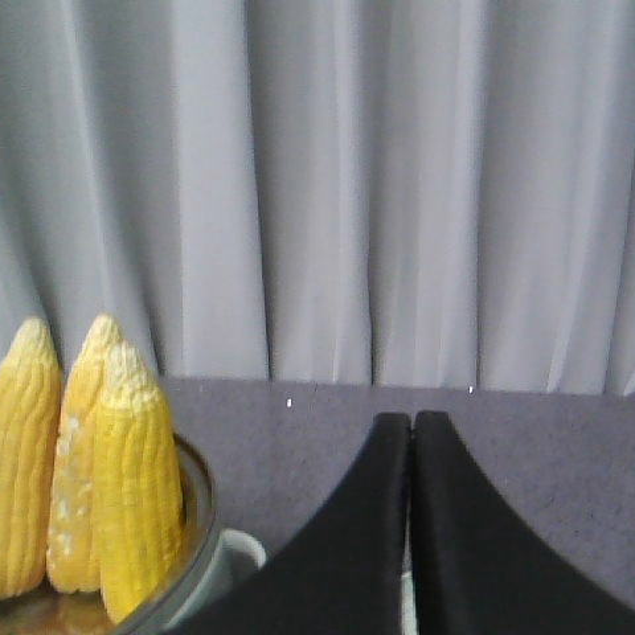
Depth of the corn at [25, 384] from the viewer? -> 0.433 m.
Looking at the image, does the corn at [25, 384] sit to the right of the end effector? (Y/N) -> N.
